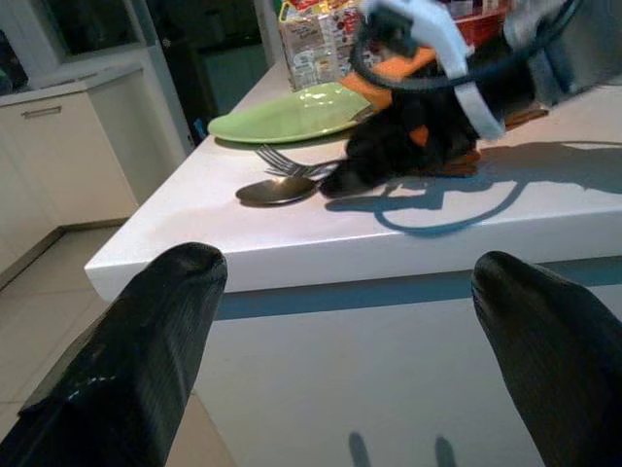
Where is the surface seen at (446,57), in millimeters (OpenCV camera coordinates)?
(73, -96, 214)

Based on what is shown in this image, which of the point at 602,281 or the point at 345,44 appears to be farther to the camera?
the point at 345,44

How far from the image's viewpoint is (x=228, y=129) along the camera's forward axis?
0.504 m

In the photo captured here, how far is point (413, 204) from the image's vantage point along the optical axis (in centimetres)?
27.2

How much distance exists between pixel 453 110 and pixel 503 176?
0.253ft

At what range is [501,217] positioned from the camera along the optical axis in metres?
0.239

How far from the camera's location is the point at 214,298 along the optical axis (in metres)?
0.095

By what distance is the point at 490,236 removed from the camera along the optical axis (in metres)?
0.238

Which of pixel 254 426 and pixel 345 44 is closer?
pixel 254 426

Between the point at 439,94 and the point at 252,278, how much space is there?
0.168 meters

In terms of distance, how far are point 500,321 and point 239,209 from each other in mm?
256

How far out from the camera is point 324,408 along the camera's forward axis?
0.372 meters

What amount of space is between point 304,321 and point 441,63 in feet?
0.666

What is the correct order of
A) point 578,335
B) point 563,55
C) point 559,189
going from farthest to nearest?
point 559,189, point 563,55, point 578,335

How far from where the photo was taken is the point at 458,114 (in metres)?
0.235

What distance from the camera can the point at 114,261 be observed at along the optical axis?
282 millimetres

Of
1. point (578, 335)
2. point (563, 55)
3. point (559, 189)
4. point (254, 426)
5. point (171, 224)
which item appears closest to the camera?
point (578, 335)

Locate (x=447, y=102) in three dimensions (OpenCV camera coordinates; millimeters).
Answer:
(80, -78, 234)

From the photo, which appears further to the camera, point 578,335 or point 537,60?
point 537,60

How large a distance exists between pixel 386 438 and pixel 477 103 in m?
0.325

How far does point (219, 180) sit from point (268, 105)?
227mm

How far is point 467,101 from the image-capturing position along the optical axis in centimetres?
22.1

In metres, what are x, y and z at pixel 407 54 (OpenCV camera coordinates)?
(0.054, -0.102, 0.225)
